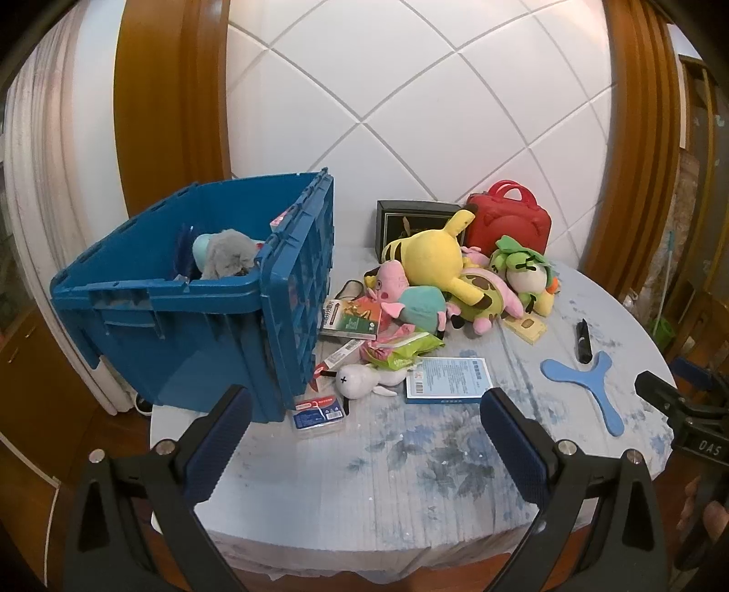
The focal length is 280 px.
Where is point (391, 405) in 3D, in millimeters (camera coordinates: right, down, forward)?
(50, 171, 471)

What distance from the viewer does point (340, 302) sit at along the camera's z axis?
1.945 feet

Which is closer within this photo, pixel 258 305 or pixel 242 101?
pixel 258 305

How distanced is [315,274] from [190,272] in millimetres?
376

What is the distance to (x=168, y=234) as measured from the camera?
0.537 m

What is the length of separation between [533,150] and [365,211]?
0.689m

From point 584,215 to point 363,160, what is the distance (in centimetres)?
99.2

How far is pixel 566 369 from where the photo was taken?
0.506 metres

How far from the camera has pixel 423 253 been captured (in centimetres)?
59.4

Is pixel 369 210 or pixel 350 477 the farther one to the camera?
pixel 369 210

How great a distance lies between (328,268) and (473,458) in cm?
45.0

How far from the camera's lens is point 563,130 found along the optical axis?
2.285ft

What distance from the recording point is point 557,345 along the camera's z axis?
1.912ft

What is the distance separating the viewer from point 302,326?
349 millimetres

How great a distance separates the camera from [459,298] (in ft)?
1.924

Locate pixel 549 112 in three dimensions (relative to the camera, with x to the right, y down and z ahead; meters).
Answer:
(0.687, -0.724, 0.665)
